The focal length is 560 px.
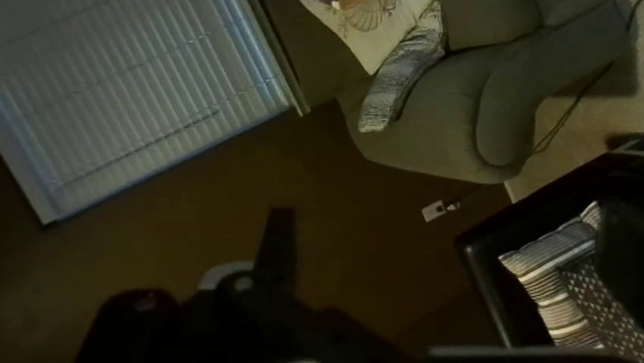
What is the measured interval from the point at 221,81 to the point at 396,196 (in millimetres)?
986

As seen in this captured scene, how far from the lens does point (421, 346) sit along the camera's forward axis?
8.630 feet

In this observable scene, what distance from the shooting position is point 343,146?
264.7 centimetres

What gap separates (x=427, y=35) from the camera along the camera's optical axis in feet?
6.395

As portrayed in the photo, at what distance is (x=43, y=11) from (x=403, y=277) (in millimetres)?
1995

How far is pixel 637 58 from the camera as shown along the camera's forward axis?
1.639m

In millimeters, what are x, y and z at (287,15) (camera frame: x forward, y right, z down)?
(2189, -136, -656)

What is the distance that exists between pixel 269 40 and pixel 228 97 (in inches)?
13.96

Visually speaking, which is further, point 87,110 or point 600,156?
point 87,110

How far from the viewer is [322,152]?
2.627 metres

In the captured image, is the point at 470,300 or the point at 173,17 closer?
the point at 173,17

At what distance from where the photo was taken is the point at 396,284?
2.741 m

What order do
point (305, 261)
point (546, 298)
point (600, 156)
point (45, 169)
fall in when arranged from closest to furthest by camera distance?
1. point (546, 298)
2. point (600, 156)
3. point (45, 169)
4. point (305, 261)

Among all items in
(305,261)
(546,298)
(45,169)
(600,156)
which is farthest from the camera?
(305,261)

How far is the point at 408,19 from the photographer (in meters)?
1.979

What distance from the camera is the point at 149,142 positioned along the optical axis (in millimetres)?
2475

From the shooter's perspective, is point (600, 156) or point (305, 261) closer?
point (600, 156)

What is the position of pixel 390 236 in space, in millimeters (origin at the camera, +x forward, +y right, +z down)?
(2719, 333, 268)

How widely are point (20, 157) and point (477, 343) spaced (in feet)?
6.933

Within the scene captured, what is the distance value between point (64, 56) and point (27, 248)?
32.32 inches

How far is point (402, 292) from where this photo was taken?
2749 mm

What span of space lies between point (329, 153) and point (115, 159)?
94.5cm

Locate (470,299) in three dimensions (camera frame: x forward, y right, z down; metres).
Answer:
(2.730, 0.728, 0.574)
